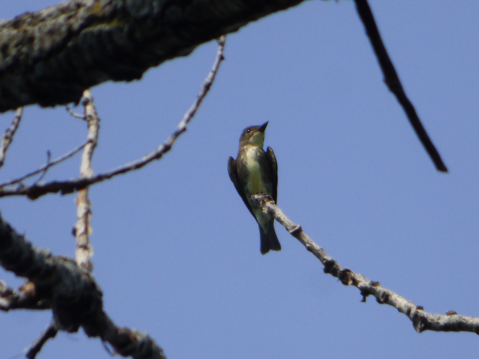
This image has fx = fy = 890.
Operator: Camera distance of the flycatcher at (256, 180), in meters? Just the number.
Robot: 1.081
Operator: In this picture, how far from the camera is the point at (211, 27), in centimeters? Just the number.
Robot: 47.3
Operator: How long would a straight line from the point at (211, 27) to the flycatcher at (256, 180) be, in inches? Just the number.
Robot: 24.2
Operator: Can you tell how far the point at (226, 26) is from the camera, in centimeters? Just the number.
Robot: 47.3
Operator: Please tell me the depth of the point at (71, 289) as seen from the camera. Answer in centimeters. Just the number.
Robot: 52.4
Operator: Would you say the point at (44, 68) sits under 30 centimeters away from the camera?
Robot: no
